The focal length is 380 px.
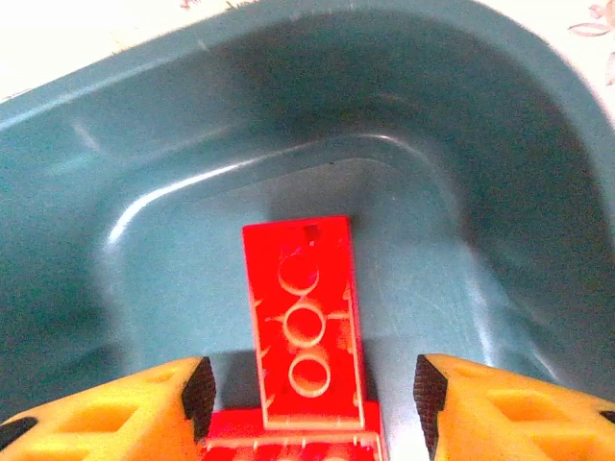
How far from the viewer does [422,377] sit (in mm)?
90

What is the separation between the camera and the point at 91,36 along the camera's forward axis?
0.473 feet

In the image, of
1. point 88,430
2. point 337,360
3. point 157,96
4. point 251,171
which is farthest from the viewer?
point 251,171

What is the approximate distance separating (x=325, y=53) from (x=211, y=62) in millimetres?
25

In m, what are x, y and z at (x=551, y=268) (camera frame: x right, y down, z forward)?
(0.059, 0.009, 0.090)

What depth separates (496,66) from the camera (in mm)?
69

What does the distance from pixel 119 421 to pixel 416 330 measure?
9.2 centimetres

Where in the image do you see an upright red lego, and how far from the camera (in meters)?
(306, 317), 0.113 meters

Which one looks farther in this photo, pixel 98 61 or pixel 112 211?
pixel 112 211

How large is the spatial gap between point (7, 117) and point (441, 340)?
0.442 ft

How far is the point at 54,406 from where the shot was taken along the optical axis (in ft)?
0.217

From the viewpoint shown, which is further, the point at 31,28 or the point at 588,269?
the point at 31,28

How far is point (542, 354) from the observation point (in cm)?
11.0

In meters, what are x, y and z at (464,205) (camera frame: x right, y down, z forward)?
(0.050, -0.008, 0.122)

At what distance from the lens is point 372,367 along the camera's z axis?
0.434 feet

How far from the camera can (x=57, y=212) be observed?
0.119 meters

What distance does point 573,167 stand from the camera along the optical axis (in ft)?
0.226

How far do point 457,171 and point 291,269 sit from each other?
2.42 inches
